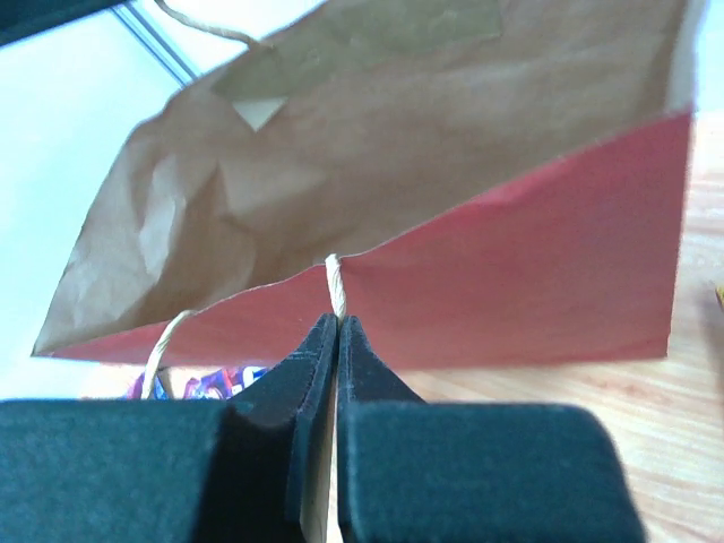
The surface at (698,502) is how far from the camera in centimeters? Number only.
27.6
The surface at (463,445) is how far from the camera in centimeters? Number only.
3.2
The surface at (657,507) is how far from the camera in centimeters? Number only.
28.4
The surface at (102,106) is how far from the camera in centimeters? Number only.
61.6
The surface at (682,378) is how far from the camera in centimeters? Number only.
31.0
